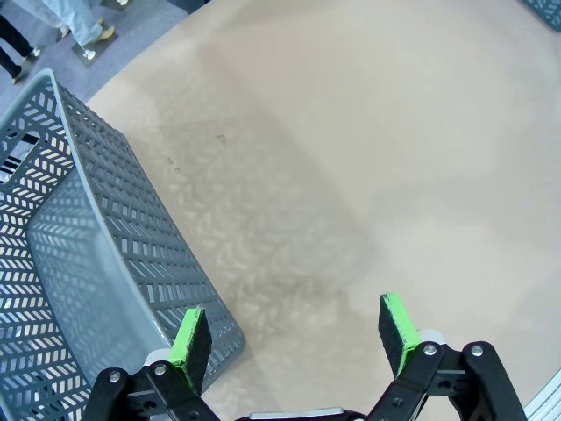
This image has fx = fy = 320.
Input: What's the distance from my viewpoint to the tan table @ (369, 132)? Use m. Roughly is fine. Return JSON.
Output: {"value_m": 0.28}
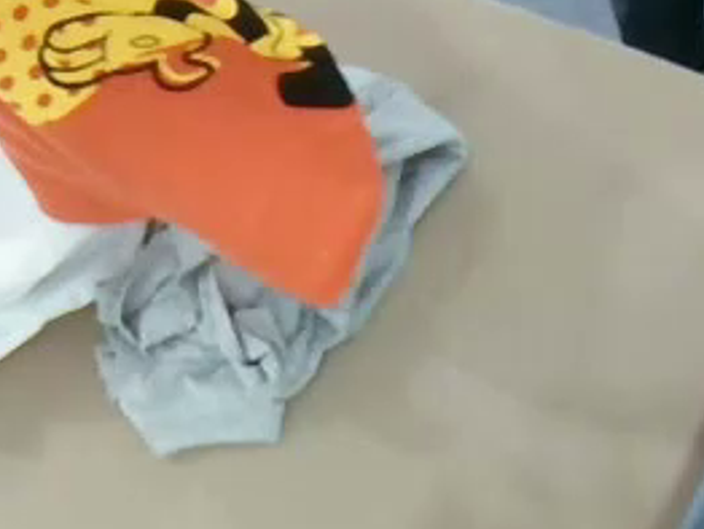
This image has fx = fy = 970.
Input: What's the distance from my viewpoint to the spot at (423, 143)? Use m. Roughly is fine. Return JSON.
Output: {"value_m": 0.57}
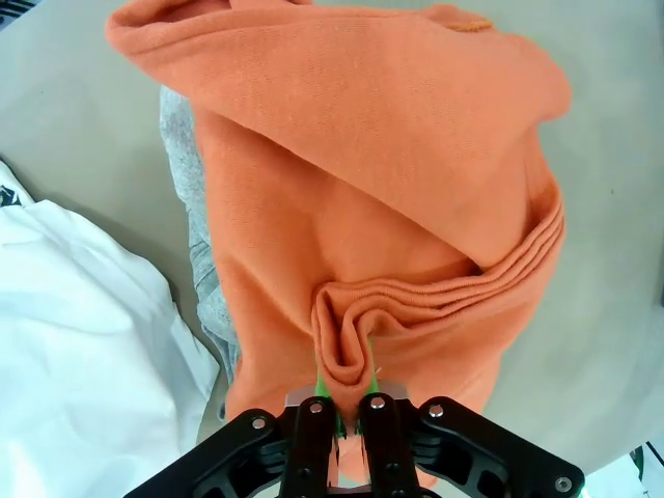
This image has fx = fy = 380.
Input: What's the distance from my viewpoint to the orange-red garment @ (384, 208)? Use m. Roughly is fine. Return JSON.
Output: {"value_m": 0.13}
